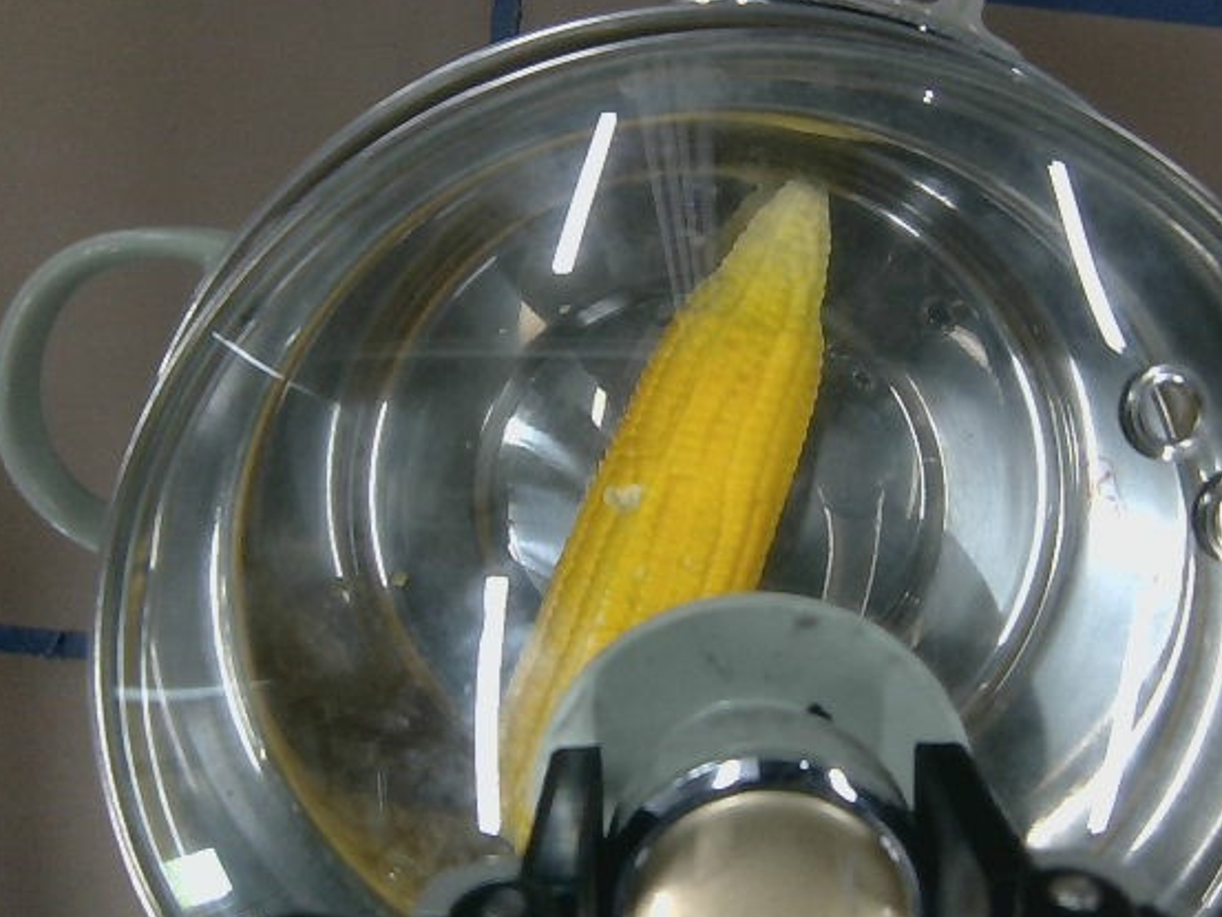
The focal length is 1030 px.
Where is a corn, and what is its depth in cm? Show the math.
Pixel: (679, 518)
Opposite edges: (593, 486), (766, 554)
Apparent size = √((766 - 593)² + (554 - 486)²) = 186 px
Actual size ≈ 4.5 cm
Distance = focal length · actual size / apparent size = 1030 · 4.5 / 186 = 24.9 cm
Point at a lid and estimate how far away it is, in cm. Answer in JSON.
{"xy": [1090, 469], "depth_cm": 25.0}
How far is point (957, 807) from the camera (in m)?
0.134
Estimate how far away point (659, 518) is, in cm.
24.1
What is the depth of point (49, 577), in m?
0.340
